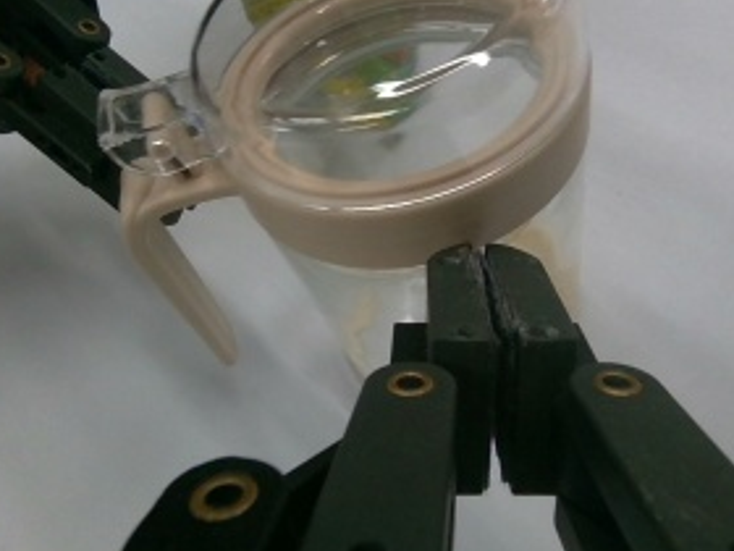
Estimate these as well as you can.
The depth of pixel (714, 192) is 18.3 centimeters.
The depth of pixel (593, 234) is 18.9 centimeters.
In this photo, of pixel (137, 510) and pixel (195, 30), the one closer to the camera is pixel (137, 510).
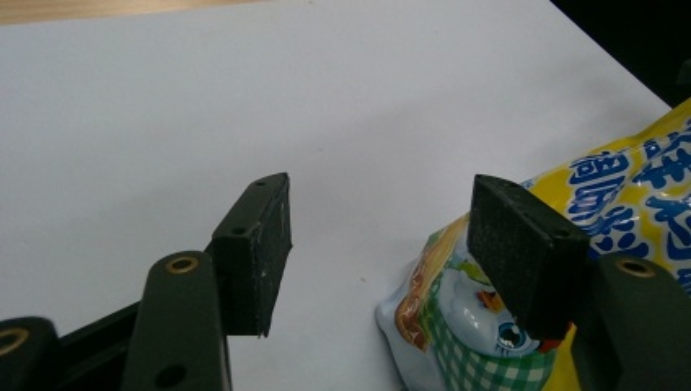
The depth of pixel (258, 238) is 7.6 centimeters.
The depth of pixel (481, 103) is 34.8 centimeters.
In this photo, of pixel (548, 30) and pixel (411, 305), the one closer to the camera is pixel (411, 305).
